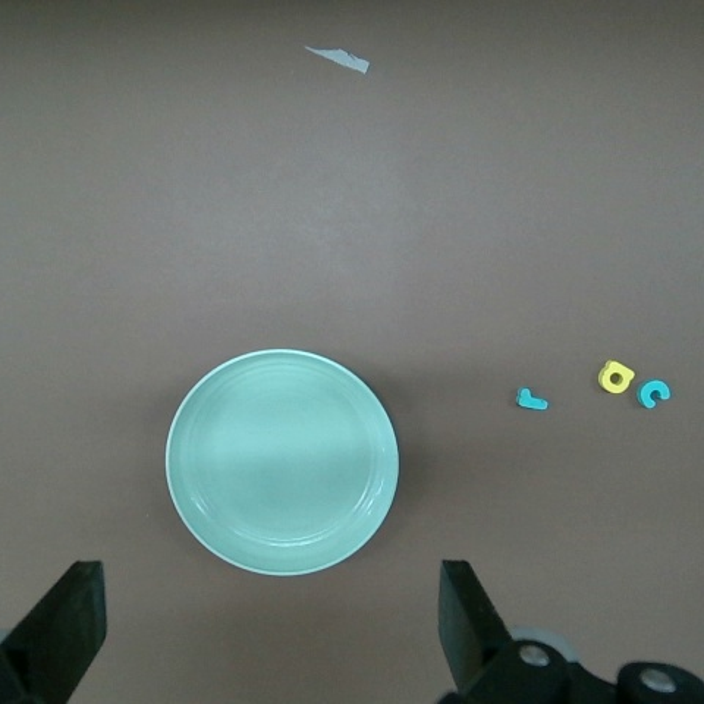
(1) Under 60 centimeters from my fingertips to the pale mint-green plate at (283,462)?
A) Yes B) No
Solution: A)
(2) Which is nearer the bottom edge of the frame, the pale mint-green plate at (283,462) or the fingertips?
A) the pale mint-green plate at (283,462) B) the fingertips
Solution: B)
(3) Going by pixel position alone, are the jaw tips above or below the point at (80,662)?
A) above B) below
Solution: A)
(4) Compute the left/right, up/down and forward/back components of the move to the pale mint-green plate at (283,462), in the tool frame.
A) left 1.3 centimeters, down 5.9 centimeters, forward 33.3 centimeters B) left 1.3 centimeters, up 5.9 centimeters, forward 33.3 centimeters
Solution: A)
